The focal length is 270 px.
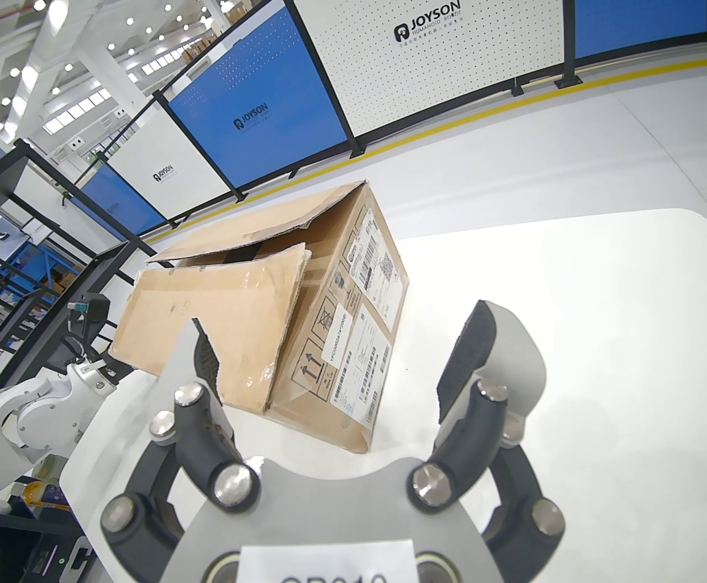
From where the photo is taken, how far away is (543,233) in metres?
0.329

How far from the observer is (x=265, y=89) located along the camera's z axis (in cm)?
198.8

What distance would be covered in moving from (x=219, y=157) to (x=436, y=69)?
6.786 ft

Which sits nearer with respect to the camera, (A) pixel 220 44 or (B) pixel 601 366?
(B) pixel 601 366

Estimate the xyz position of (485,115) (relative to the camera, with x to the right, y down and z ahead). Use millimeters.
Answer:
(976, -1272, 1728)

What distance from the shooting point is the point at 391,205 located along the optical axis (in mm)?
1617

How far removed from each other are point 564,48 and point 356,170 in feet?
4.998

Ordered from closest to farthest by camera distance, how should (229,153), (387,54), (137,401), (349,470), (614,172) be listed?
(349,470) → (137,401) → (614,172) → (387,54) → (229,153)

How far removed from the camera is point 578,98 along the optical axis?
140.5cm

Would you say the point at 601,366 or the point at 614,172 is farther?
the point at 614,172

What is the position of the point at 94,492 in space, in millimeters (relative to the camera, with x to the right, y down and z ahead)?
(-432, 330, 446)

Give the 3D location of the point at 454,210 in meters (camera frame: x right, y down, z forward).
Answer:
(0.568, -0.455, 1.354)

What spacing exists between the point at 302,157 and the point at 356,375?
2635 mm

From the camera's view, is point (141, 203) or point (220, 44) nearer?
point (220, 44)

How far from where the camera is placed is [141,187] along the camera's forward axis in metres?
3.043

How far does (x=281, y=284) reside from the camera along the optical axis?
0.197 m

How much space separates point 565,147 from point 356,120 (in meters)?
1.498

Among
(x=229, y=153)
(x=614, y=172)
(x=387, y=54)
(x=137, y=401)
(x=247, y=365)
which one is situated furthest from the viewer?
(x=229, y=153)

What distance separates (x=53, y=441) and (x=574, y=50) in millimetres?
2731

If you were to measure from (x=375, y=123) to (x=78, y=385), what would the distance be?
2.404 m

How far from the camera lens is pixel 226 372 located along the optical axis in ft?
0.651

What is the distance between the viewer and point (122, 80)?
3.446 m

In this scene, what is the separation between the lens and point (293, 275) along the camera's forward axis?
190mm
